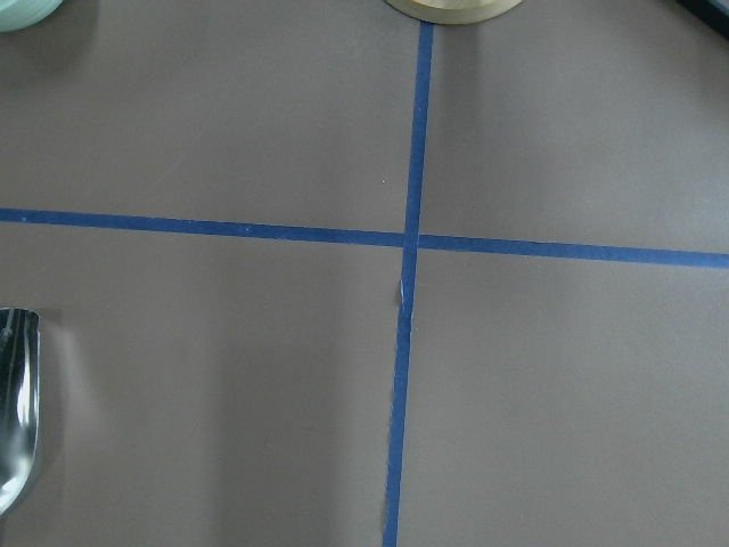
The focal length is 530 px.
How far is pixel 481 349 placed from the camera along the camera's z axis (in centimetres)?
36.7

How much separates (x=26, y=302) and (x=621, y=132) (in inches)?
17.52

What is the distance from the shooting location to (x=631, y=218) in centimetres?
36.4

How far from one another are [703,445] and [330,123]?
0.34m

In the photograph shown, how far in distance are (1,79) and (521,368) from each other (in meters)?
0.44

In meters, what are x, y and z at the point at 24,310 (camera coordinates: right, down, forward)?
(-0.248, 0.028, 0.382)

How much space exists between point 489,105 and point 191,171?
21.8cm

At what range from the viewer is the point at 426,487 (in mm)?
367

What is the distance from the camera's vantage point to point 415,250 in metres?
0.37

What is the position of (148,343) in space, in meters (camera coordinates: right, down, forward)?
(-0.158, 0.052, 0.382)

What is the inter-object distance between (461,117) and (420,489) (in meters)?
0.26

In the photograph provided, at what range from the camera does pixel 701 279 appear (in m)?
0.36

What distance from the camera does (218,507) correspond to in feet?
1.23

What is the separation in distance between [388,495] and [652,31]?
14.67 inches

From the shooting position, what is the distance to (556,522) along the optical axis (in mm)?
361

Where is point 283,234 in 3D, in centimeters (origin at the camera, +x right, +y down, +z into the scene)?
(-5.9, -2.7, 37.8)

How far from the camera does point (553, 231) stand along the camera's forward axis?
1.203ft

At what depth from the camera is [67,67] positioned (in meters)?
0.39
